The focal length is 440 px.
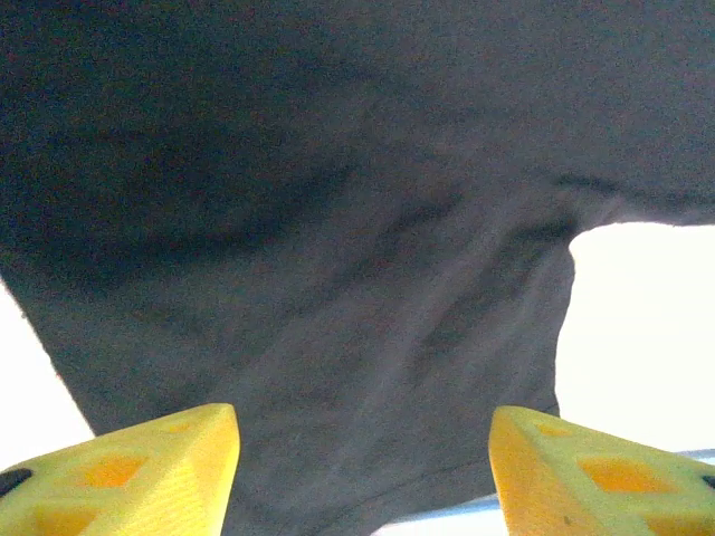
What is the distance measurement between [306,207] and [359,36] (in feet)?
0.208

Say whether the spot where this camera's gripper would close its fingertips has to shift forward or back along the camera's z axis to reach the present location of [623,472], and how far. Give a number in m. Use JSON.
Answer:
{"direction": "back", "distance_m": 0.024}

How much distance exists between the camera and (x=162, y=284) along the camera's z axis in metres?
0.146

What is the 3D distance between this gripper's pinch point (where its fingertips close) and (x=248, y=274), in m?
0.079

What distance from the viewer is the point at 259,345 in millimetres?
161

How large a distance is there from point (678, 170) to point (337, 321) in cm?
19.4

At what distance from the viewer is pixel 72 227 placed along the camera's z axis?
13.5cm

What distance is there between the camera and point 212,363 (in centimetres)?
15.6

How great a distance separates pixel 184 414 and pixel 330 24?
0.132 m

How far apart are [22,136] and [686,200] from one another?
290 millimetres

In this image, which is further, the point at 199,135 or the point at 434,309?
the point at 434,309

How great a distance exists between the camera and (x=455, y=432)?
0.673ft

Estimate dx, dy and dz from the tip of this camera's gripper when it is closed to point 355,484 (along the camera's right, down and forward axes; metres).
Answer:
(-0.002, 0.063, 0.100)

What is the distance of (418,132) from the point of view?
16.7 cm

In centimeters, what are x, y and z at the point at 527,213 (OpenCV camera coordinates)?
(7.6, -2.4, 19.3)

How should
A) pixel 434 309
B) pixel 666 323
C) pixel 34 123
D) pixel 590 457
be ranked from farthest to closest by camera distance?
pixel 666 323 > pixel 434 309 > pixel 34 123 > pixel 590 457

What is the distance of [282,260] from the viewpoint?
15.5 cm

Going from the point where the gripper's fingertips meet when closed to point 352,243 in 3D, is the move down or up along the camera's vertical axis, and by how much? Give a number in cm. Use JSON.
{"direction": "up", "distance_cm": 4.3}

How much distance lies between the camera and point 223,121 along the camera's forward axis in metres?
0.144

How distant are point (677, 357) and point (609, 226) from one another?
105 mm

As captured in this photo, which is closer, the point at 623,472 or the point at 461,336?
the point at 623,472

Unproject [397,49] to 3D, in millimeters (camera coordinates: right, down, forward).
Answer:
(15, -80, 160)

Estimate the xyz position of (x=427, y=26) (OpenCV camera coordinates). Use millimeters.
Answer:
(26, -91, 162)

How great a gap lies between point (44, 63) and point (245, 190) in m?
0.067

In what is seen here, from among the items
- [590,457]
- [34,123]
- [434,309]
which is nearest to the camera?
[590,457]

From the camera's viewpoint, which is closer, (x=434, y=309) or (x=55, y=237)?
(x=55, y=237)

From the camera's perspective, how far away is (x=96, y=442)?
7.2cm
